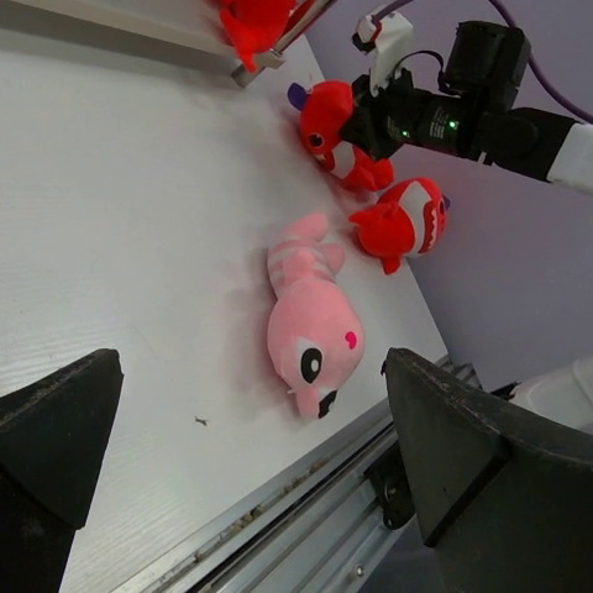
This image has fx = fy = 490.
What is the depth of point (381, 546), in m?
0.486
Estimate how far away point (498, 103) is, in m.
0.469
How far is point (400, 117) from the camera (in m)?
0.525
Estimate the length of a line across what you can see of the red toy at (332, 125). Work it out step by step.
Physical size ≈ 16.1 cm
Opposite edges: (313, 88), (365, 189)
Apparent size = √((365 - 313)² + (189 - 88)²) = 114 px
